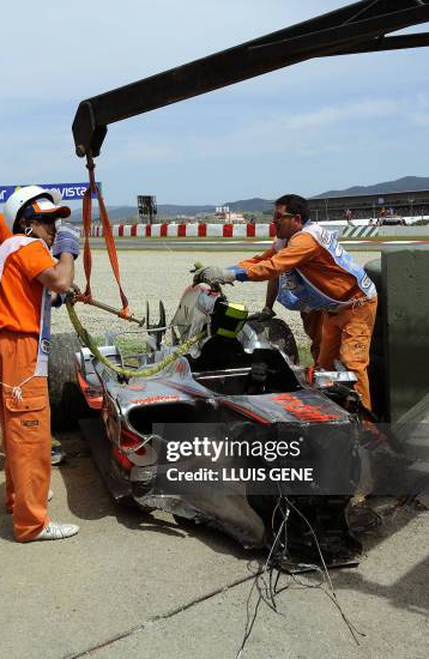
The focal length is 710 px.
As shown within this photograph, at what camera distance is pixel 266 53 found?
3626 millimetres

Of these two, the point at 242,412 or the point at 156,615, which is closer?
the point at 156,615

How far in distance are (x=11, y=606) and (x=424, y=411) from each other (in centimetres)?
360

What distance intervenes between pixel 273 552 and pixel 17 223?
2.22 m

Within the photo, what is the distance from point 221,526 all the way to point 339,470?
75 centimetres

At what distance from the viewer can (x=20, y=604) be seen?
3.22 m

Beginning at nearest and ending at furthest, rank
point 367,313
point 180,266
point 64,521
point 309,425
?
point 309,425 → point 64,521 → point 367,313 → point 180,266

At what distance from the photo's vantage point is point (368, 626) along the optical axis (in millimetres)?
2994

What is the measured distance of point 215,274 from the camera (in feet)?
15.8

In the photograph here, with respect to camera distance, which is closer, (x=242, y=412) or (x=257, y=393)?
(x=242, y=412)

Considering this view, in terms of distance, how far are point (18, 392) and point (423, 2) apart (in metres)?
2.76

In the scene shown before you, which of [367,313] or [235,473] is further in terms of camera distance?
[367,313]

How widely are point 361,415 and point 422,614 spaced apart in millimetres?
1612

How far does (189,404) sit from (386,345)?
1.95 meters

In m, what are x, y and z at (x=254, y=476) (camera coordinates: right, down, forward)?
(0.20, 0.74, 3.57)

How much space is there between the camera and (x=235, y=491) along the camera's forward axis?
368cm

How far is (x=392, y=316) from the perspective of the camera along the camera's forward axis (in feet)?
17.4

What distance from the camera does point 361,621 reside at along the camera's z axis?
303 centimetres

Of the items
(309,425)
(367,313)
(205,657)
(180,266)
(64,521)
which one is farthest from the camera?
(180,266)

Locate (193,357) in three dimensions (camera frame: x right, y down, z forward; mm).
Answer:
(-138, 186, 4690)

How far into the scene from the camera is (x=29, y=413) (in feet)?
12.4

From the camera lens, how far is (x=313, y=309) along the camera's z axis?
5698 mm

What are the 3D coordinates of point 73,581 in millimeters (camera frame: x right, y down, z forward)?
(-681, 1220, 3423)
